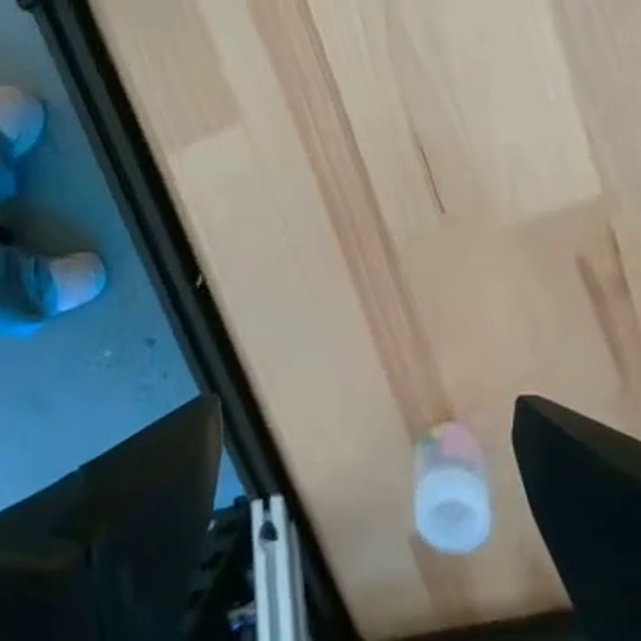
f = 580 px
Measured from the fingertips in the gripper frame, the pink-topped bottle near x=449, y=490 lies 0.04 m right, 0.10 m down and 0.11 m forward.
